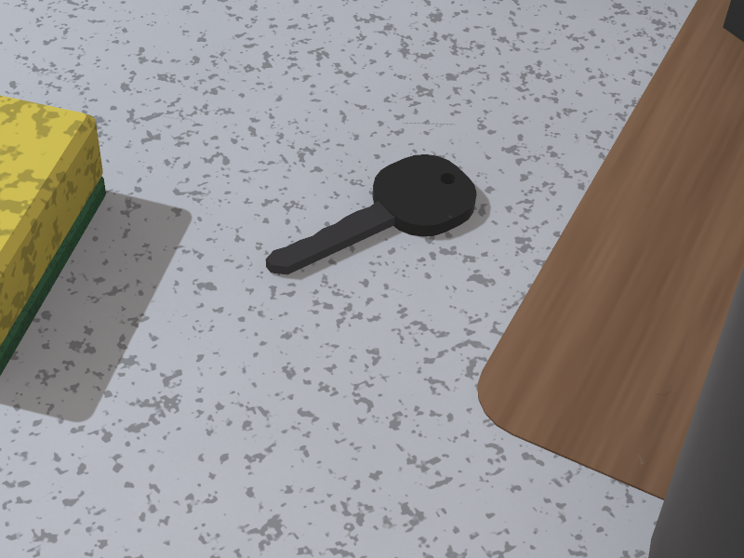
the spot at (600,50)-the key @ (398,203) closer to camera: key @ (398,203)
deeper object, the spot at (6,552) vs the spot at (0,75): spot at (0,75)
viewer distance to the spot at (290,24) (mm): 365
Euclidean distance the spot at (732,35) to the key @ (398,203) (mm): 124
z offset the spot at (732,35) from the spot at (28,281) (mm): 92
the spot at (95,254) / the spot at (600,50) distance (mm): 155
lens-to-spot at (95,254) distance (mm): 301
